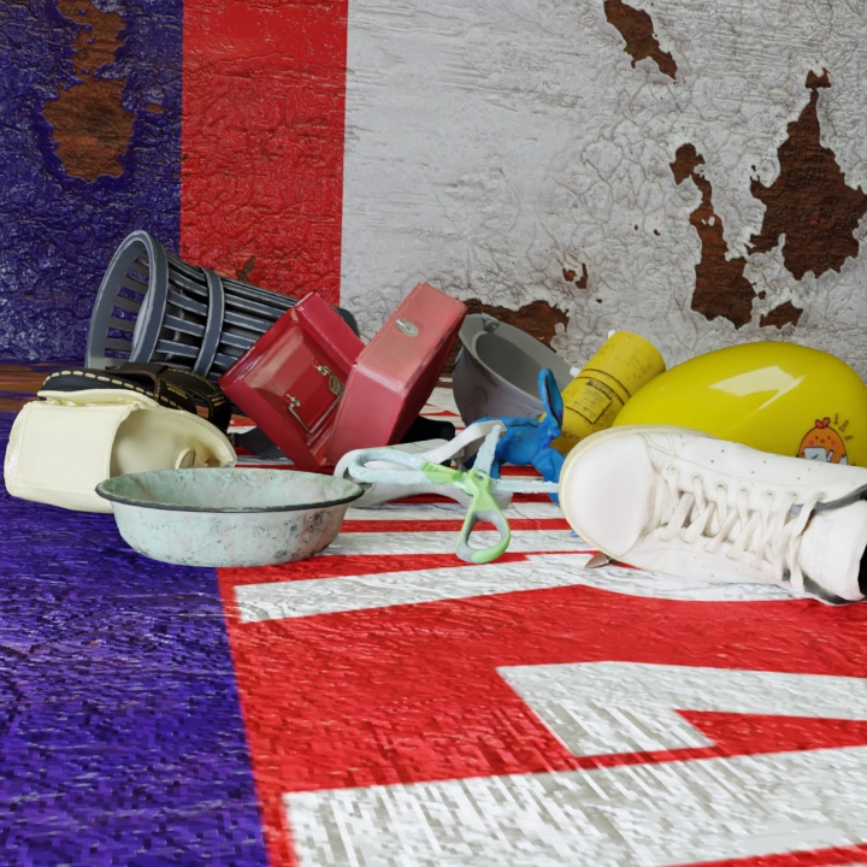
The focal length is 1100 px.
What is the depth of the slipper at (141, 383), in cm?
93.1
